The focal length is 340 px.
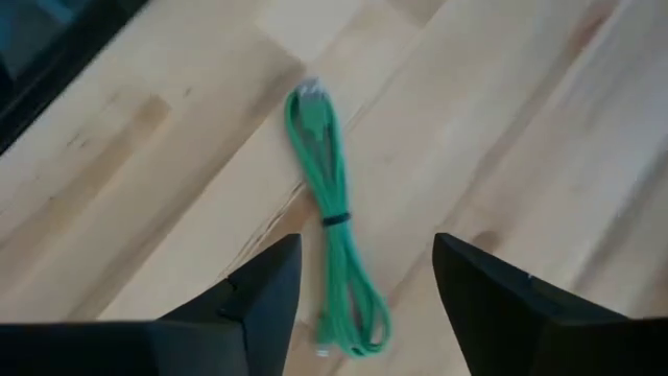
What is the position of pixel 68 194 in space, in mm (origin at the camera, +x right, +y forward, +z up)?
(-155, 190, -4)

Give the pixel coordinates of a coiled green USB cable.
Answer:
(331, 224)

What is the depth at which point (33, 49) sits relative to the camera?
7.51 inches

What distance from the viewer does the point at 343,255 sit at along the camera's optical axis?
0.201m

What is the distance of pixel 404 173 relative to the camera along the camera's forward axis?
0.218m

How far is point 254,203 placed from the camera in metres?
0.204

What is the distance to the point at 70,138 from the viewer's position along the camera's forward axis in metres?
0.191

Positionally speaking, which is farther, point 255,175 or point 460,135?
point 460,135

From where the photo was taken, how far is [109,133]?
0.194 meters

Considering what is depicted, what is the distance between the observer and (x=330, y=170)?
0.203 m

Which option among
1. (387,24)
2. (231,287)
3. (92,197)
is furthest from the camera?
(387,24)

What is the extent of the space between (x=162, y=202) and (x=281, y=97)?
0.309ft

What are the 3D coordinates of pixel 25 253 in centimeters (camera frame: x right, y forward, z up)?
(-17.5, 18.5, -3.6)

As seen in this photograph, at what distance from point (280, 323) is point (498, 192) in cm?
19.2

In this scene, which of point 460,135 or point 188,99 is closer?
point 188,99

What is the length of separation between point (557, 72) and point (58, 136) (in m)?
0.323

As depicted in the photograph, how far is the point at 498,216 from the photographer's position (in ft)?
0.740

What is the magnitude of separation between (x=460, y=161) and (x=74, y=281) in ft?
0.797
